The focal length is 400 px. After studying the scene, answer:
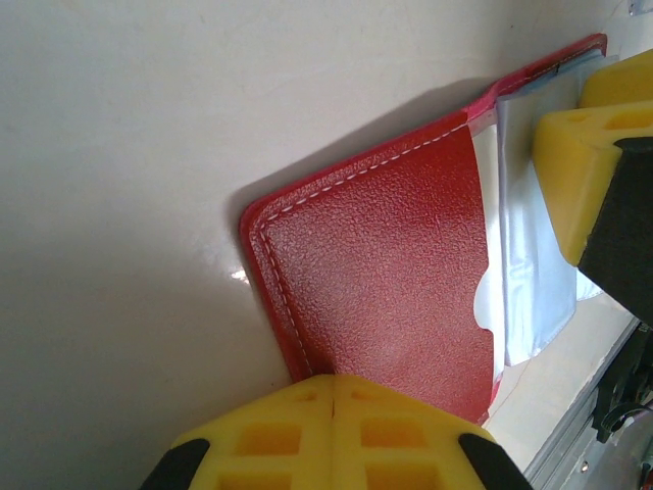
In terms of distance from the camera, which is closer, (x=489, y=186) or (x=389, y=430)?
(x=389, y=430)

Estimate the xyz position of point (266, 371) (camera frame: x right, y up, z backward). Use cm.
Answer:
(-1.2, -2.6, -8.2)

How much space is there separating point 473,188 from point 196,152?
76 mm

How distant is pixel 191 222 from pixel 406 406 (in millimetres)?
50

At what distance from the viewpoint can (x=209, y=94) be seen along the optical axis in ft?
0.200

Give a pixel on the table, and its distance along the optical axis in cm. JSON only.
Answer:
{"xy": [123, 153], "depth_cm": 5.6}

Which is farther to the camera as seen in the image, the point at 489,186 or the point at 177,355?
the point at 489,186

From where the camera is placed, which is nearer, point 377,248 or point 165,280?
point 165,280

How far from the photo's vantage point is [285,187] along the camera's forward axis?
0.241ft

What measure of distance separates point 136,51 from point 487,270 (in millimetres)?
108

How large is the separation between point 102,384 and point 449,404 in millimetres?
104

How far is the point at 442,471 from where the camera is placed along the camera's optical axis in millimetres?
56

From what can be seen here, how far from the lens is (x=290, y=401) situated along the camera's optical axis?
76 millimetres

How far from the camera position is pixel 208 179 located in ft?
0.211

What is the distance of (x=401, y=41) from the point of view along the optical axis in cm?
8.4

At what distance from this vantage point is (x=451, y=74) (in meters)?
0.097

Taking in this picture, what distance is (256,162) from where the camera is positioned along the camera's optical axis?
6.9cm

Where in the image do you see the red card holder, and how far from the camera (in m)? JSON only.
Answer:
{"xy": [388, 277], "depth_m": 0.096}

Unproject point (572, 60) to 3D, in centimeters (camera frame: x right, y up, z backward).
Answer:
(8.1, 6.0, -13.1)
